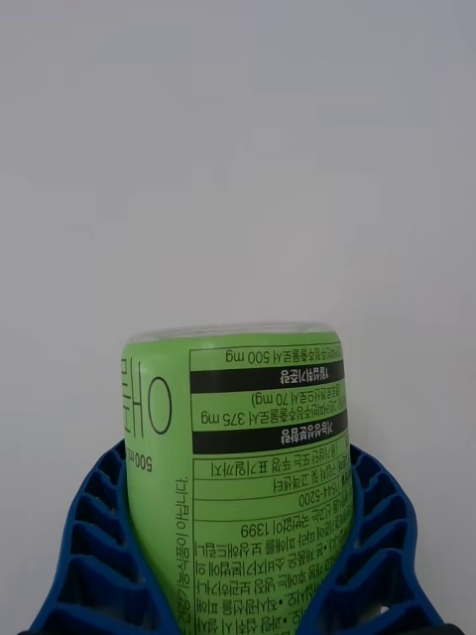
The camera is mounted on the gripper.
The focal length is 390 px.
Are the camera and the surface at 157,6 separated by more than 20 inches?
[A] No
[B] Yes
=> A
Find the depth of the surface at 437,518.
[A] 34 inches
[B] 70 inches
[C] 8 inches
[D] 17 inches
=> C
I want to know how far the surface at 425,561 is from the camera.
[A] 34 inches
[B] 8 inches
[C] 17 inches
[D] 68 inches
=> B
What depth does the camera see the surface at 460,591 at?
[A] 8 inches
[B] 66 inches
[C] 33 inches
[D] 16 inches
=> A
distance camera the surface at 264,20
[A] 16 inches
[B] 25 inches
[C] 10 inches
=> C
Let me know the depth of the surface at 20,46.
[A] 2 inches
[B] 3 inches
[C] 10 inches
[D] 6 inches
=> C
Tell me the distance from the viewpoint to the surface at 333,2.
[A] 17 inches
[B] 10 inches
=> B
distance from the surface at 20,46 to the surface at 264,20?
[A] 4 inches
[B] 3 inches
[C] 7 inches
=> C
